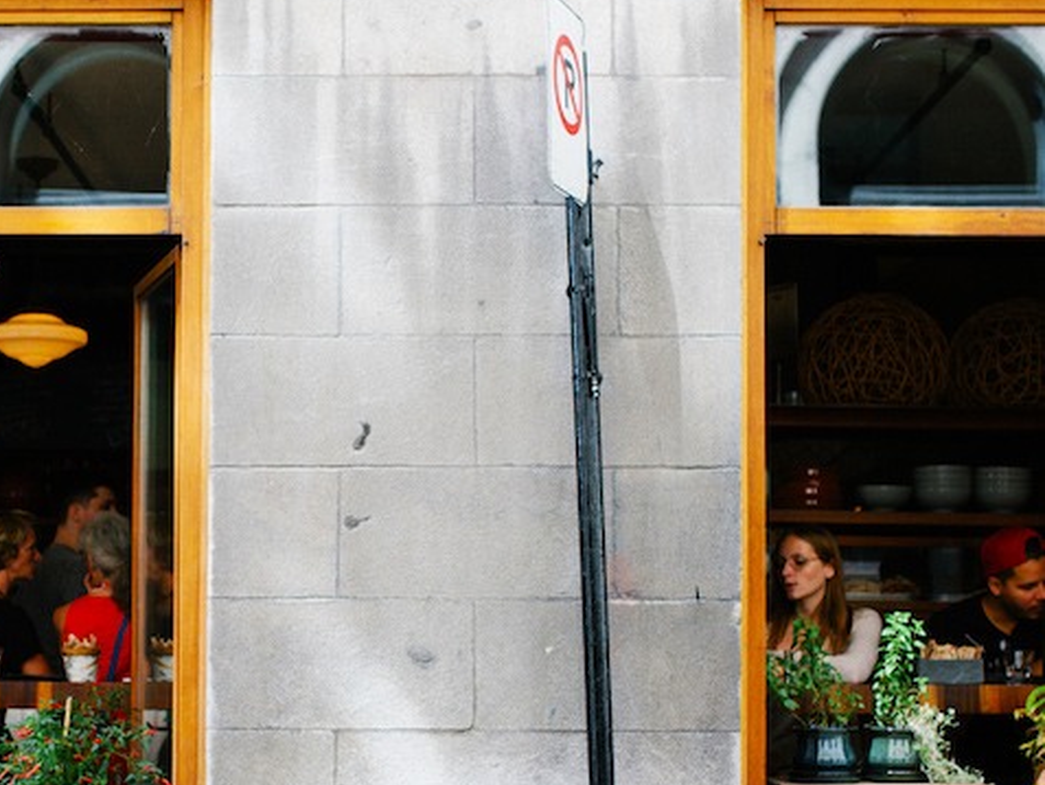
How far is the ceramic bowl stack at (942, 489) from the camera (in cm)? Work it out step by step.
Opposite edges: (913, 487), (972, 487)
Physical span ≈ 27.1 cm
Span in pixels = 972 − 913 = 59 px
Focal length ≈ 1910 px
Depth = focal length × physical span / span in pixels = 1910 × 27.1 / 59 = 877.3 cm
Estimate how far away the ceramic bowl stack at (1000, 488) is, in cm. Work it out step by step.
Opposite edges: (975, 488), (1031, 488)
Physical span ≈ 25.7 cm
Span in pixels = 1031 − 975 = 56 px
Depth = focal length × physical span / span in pixels = 1910 × 25.7 / 56 = 876.6 cm
